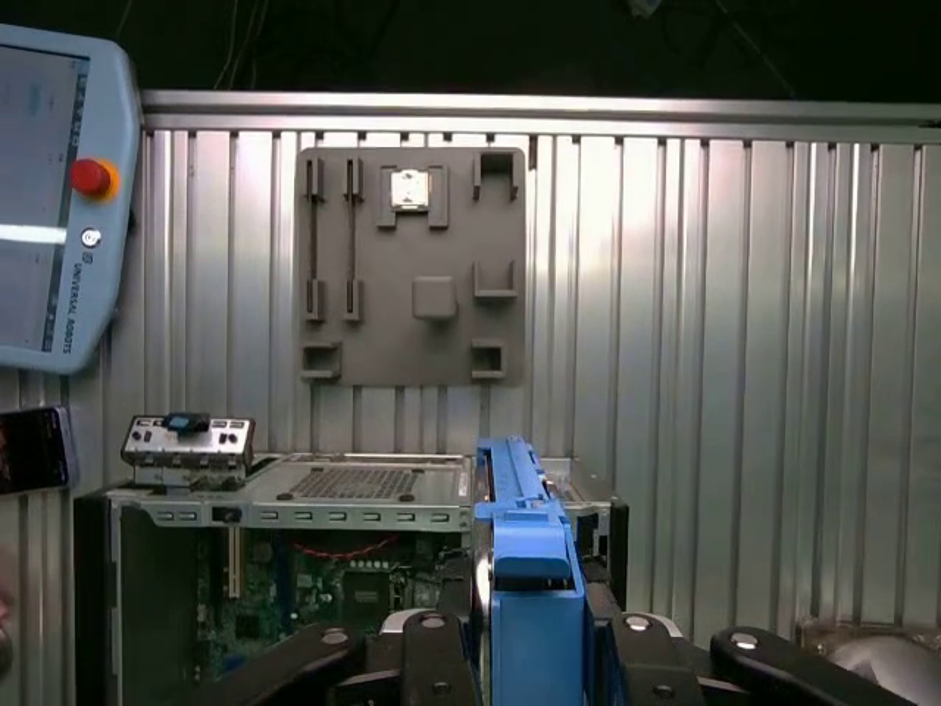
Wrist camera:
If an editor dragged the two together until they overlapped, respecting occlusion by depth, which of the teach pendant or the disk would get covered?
The teach pendant
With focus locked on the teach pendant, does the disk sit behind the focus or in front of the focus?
In front of the focus
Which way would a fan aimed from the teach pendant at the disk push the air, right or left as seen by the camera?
Right
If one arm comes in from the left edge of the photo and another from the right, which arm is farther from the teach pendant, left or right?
Right
